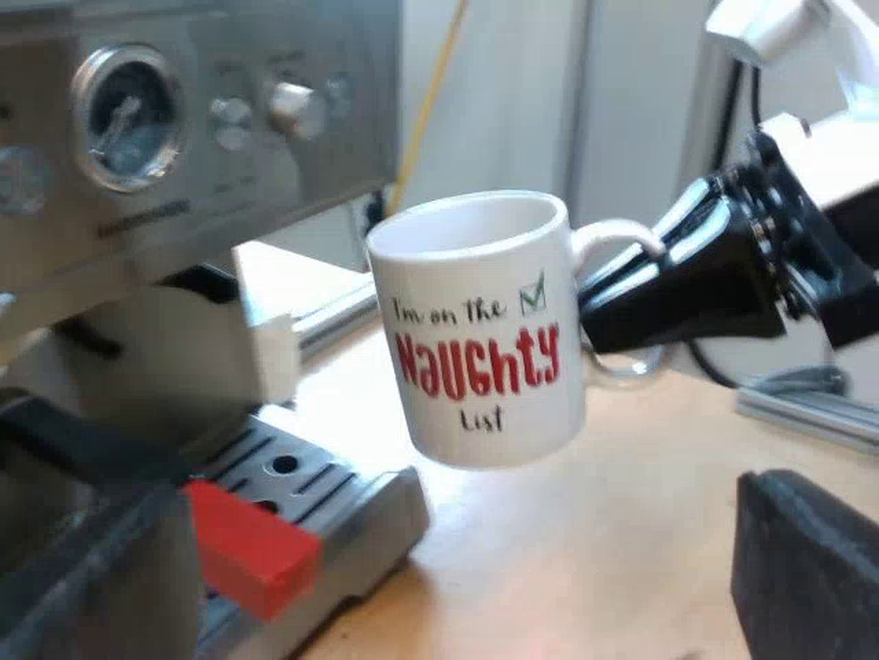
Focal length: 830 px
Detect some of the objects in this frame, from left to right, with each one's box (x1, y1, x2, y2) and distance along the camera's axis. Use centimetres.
silver espresso machine: [0, 0, 427, 660]; 27.6 cm
red plastic block: [185, 480, 321, 620]; 22.2 cm

